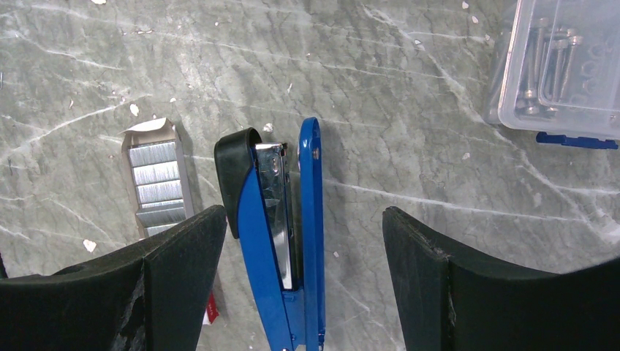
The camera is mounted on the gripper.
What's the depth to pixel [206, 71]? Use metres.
approx. 0.212 metres
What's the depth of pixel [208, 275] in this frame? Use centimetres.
approx. 12.6 centimetres
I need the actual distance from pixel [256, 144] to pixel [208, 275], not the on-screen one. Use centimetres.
approx. 8.8 centimetres
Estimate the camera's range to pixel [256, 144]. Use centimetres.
approx. 19.2 centimetres
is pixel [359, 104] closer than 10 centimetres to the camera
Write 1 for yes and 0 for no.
0
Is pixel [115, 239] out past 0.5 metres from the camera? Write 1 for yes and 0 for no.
0
